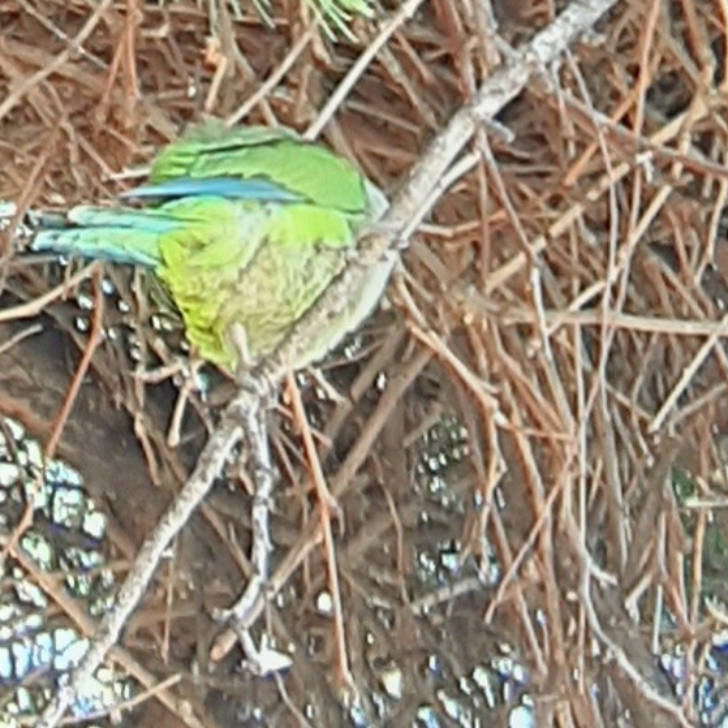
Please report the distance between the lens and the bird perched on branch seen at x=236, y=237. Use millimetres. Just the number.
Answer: 1464
